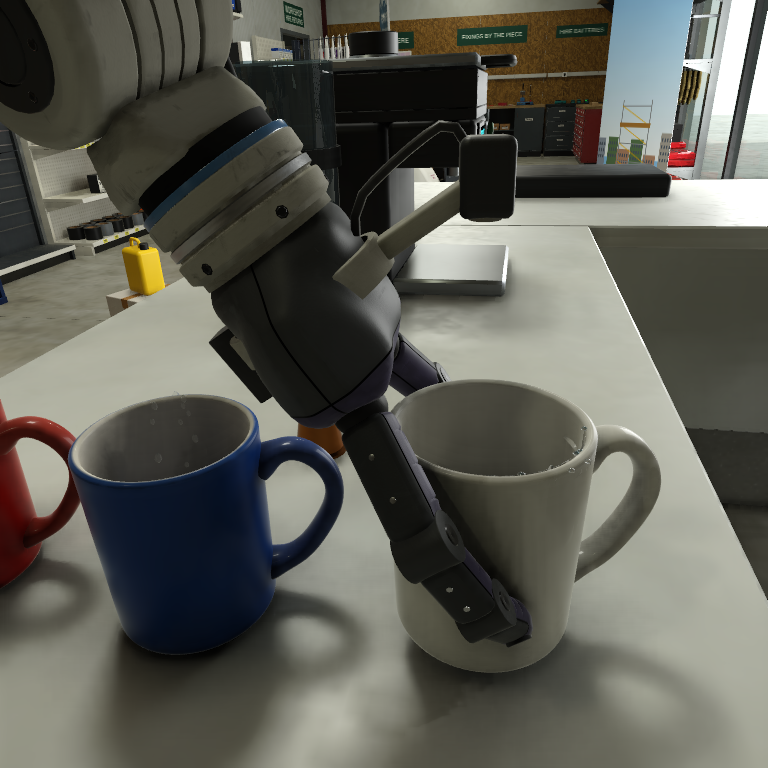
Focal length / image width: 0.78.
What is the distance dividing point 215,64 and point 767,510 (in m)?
2.051

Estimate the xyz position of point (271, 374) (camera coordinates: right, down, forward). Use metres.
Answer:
(-0.035, -0.003, 0.189)

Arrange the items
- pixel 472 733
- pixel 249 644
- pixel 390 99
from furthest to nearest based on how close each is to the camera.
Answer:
pixel 390 99, pixel 249 644, pixel 472 733

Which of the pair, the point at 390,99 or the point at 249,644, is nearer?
the point at 249,644

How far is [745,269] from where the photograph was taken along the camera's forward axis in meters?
1.551

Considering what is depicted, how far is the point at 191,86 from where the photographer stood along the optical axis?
0.629 ft

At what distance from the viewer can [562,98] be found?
1163.6cm

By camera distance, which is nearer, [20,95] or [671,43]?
[20,95]

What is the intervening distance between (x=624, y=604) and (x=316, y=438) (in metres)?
0.215

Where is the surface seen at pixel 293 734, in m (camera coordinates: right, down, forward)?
(-0.036, 0.138, 0.241)

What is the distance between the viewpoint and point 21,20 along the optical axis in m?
0.156

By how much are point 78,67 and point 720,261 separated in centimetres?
169.7

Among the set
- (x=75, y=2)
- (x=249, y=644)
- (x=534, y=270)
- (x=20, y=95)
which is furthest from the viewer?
(x=534, y=270)

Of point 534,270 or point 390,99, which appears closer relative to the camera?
point 390,99

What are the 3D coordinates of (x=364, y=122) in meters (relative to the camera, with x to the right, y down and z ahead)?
(-0.022, -0.296, 0.688)

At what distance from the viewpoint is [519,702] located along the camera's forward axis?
0.820 ft

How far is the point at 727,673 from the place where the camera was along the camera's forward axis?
0.849 feet

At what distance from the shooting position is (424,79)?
2.155ft

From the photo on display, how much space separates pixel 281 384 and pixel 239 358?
0.147 ft

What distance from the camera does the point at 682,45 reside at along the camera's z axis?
428.5 centimetres

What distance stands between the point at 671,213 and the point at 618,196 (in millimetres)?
208

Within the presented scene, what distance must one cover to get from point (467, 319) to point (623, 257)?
1099 millimetres

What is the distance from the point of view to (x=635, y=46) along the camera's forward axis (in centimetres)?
465.1
